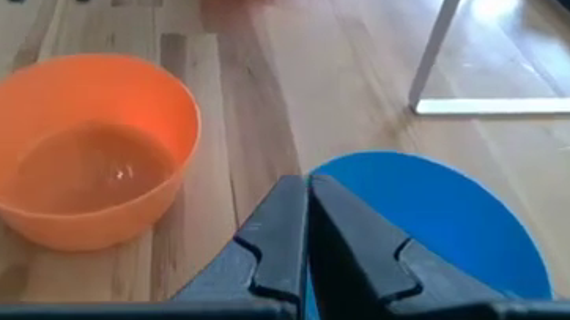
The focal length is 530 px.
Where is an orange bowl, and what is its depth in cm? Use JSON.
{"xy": [79, 134], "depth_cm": 32.1}
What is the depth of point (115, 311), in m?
0.037
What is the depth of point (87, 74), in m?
0.313
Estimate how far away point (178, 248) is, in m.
0.272
